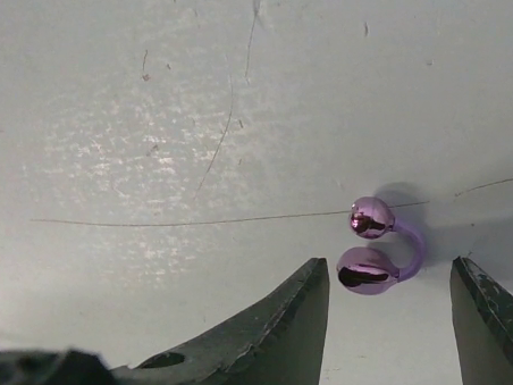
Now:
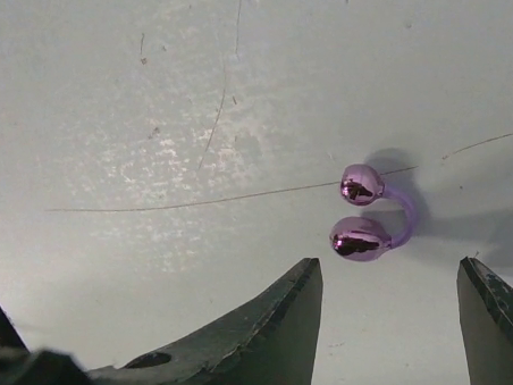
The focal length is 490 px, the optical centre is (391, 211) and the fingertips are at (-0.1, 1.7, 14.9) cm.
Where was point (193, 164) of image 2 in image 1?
[193, 183]
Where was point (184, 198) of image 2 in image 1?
[181, 216]
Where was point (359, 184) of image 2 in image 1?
[369, 217]
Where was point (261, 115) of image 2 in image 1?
[268, 140]
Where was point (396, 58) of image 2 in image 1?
[414, 94]
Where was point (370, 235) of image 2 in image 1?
[377, 269]
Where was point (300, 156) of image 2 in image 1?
[306, 183]
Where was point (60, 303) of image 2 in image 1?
[41, 313]
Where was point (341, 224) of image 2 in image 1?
[347, 255]
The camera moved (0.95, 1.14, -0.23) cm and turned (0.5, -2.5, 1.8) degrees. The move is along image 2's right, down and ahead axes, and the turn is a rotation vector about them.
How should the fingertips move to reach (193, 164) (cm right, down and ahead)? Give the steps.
Match in image 1: (193, 183)
Lens distortion: small
With the camera's turn undone = (193, 183) rotated by (-0.5, 2.5, -1.8) degrees = (217, 194)
Disparity in y = 194 - 164 = 30 px
Pixels from centre = 194 - 211 = -17 px
Depth = (focal length * move down - pixels from centre * move ahead) / disparity = (490 * 1.14 - (-17) * (-0.23)) / 30 = (558.6 - 3.91) / 30 = 554.69 / 30 = 18.5 cm
Right of the camera = (x - centre x) * depth / focal length = (193 - 391) * 18.5 / 490 = -7.5 cm
Down from the camera = (y - centre y) * depth / focal length = (164 - 211) * 18.5 / 490 = -1.8 cm
Offset = (right, down, depth) - fingertips = (-7.5, -1.8, 18.5) - (-0.1, 1.7, 14.9) = (-7.4, -3.5, 3.6) cm
Is that point where the fingertips would close? no
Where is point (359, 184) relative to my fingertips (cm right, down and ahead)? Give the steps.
Match in image 1: (369, 217)
Lens distortion: small
With the camera's turn undone = (369, 217) rotated by (-0.5, 2.5, -1.8) degrees = (391, 222)
Disparity in y = 222 - 184 = 38 px
Pixels from centre = 222 - 211 = 11 px
Depth = (focal length * move down - pixels from centre * move ahead) / disparity = (490 * 1.14 - 11 * (-0.23)) / 38 = (558.6 - (-2.53)) / 38 = 561.13 / 38 = 14.8 cm
Right of the camera = (x - centre x) * depth / focal length = (359 - 391) * 14.8 / 490 = -1.0 cm
Down from the camera = (y - centre y) * depth / focal length = (184 - 211) * 14.8 / 490 = -0.8 cm
Offset = (right, down, depth) - fingertips = (-1.0, -0.8, 14.8) - (-0.1, 1.7, 14.9) = (-0.9, -2.5, -0.1) cm
Is that point where the fingertips would close? no
